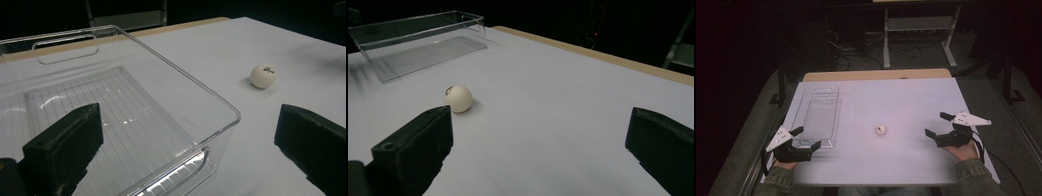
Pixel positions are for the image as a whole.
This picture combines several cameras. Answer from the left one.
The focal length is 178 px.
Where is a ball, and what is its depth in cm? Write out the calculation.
Pixel: (263, 76)
Opposite edges: (263, 64), (263, 88)
Apparent span = 88 - 64 = 24 px
Real span ~ 4.0 cm
Depth = focal length * real span / apparent span = 178 * 4.0 / 24 = 29.7 cm
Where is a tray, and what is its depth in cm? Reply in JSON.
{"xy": [123, 106], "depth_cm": 25.8}
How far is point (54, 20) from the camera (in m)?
1.218
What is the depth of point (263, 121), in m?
0.254
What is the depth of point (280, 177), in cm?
18.9
